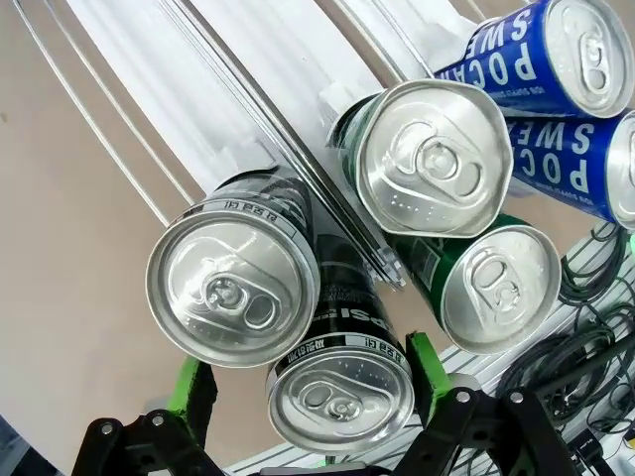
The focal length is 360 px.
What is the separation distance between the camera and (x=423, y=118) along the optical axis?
9.7cm

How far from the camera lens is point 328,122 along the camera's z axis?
0.22 meters

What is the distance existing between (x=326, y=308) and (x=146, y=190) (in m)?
0.18

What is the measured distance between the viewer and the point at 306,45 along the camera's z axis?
0.21 metres

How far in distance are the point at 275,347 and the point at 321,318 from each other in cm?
2.4

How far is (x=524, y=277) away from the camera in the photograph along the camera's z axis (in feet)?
0.37

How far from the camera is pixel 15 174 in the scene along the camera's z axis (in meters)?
0.23

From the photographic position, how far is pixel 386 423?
0.371ft

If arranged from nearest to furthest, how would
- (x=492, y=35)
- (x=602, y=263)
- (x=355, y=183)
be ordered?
(x=355, y=183), (x=492, y=35), (x=602, y=263)

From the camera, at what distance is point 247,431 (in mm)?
311

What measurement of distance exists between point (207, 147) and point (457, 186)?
0.575 feet

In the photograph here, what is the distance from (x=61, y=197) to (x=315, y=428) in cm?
26.2

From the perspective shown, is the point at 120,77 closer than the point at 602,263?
Yes

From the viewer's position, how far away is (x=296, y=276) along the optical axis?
10.5 centimetres

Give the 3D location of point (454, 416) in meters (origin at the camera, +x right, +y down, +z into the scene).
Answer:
(0.039, 0.049, 0.087)

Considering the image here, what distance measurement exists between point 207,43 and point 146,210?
0.13 meters

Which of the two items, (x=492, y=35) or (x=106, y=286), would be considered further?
(x=106, y=286)

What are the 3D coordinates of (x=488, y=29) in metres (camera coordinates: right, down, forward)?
(0.080, -0.098, 0.132)

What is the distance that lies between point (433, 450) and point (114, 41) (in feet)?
0.95

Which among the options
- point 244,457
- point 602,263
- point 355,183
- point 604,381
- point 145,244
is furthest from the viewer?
point 604,381

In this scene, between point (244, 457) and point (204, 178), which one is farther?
point (244, 457)

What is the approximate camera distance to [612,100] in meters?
0.09

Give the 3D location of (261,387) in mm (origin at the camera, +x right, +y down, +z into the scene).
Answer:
(-47, 126, 294)
